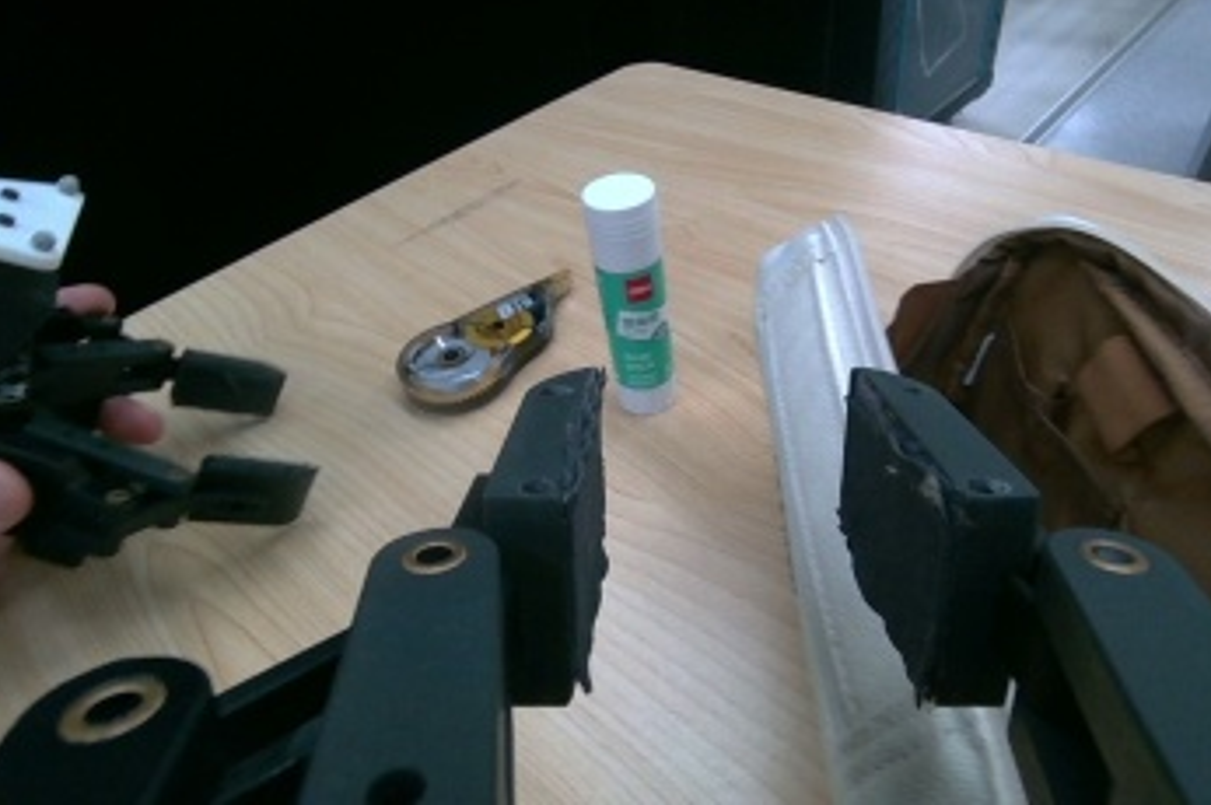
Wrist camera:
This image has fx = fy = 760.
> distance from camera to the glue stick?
Looking through the camera, the glue stick is about 0.252m away.
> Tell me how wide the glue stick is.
In reality, the glue stick is 0.024m wide.
